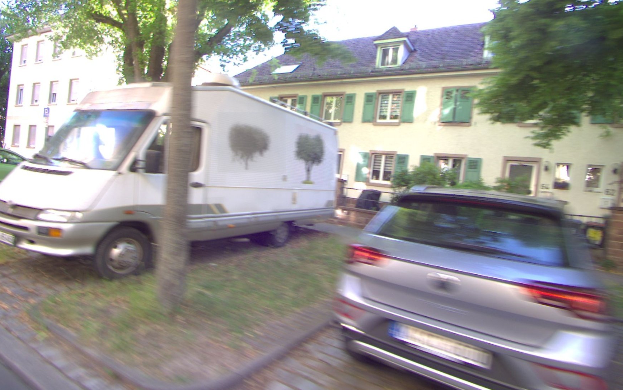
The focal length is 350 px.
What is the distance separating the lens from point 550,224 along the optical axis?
7.91ft

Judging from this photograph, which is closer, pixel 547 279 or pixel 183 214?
pixel 547 279

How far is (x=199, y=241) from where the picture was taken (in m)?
5.36

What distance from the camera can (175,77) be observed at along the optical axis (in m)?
3.17

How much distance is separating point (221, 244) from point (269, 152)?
6.21 ft

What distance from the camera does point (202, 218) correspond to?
5.28 m

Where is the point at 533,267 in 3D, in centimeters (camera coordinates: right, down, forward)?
(129, 41, 208)

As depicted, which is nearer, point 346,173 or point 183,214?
point 183,214

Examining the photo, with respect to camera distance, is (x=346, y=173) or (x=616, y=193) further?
(x=346, y=173)

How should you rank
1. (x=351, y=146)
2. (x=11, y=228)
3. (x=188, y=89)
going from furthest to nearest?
(x=351, y=146)
(x=11, y=228)
(x=188, y=89)

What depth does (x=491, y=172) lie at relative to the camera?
46.4 feet

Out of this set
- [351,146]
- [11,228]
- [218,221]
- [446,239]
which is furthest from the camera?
[351,146]

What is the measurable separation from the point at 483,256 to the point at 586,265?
0.62 metres

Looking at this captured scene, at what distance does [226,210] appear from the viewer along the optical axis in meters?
5.79

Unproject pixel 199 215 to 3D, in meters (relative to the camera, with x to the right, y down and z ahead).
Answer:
(-1.65, 0.29, 5.18)

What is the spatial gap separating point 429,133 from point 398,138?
136 centimetres

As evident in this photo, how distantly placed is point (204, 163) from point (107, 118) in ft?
4.43

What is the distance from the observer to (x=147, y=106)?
462 cm

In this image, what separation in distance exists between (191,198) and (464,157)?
13719 mm

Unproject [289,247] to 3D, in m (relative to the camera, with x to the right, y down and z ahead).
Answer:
(-0.46, 1.07, 7.49)

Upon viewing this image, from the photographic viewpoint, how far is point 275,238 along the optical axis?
7.37 meters

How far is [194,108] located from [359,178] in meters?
14.0

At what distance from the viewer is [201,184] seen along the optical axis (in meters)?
5.13
